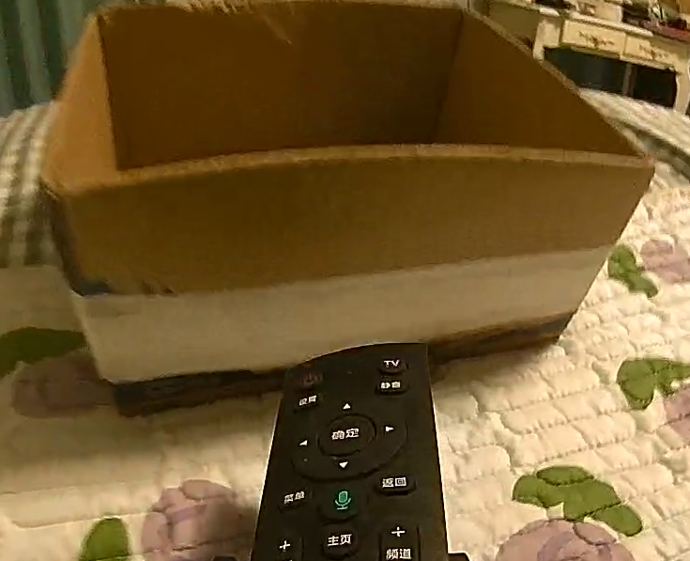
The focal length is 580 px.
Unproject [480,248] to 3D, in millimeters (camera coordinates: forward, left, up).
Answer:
(198, -46, 12)

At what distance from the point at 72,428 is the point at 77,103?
120mm

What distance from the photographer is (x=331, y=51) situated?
317 mm

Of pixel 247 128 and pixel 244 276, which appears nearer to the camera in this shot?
pixel 244 276

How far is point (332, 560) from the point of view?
0.10m

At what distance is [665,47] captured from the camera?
1756 mm

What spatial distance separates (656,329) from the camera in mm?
258

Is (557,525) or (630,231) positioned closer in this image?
(557,525)

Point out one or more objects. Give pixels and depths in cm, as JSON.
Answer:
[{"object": "open cardboard box", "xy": [341, 234], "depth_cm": 17.4}]

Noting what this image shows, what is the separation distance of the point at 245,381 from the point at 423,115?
0.748 feet

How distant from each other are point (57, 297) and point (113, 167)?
8.7cm

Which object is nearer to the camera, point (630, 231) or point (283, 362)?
point (283, 362)

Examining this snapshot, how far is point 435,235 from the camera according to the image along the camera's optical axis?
187 mm

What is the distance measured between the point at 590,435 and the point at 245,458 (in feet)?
0.43

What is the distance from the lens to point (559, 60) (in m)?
2.02

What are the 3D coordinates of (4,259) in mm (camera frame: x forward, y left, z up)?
(262, 173, 20)

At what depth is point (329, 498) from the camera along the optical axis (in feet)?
0.36

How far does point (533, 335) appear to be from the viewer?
0.818 feet
